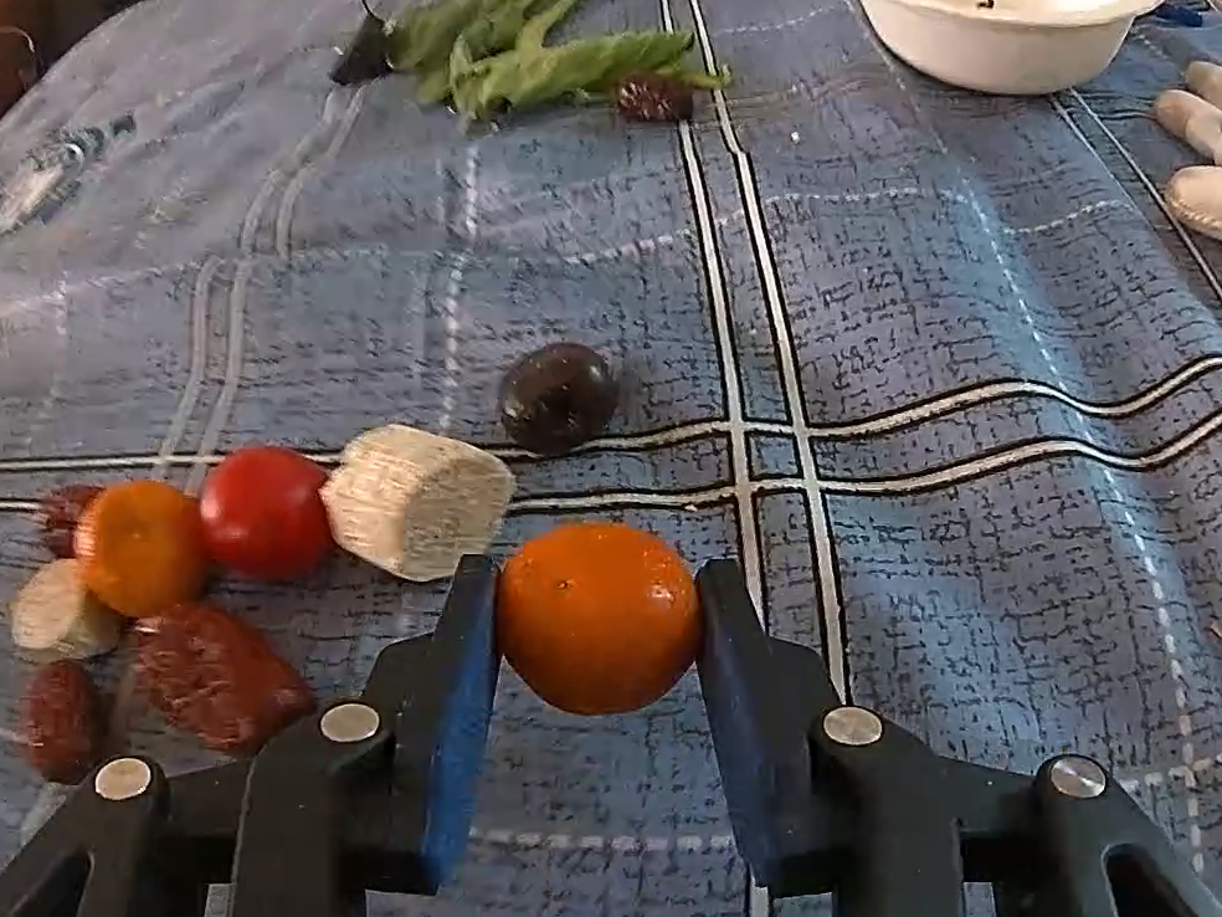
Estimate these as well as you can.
To get to the tomato at x=265, y=515, which way along the depth axis does the orange at x=600, y=620 move, closer to the camera or farther from it? Answer: Farther.
Compared with the date, is the dark round fruit at x=556, y=396 down or up in the picture? Answer: Down.
Can you confirm whether the dark round fruit at x=556, y=396 is wider than 1.1 cm? Answer: Yes.
Check this for me: is the pale chunk wider than 6.8 cm? Answer: No.
Tell me whether the orange at x=600, y=620 is left or right of the tomato at x=265, y=515 in the image. Answer: Right.
Keeping the date where it is, which way must the pale chunk be moved to reach it, right or left? Answer: Right.
From the camera's view, to reach the tomato at x=265, y=515, which way must the dark round fruit at x=556, y=396 travel horizontally? Answer: Left.
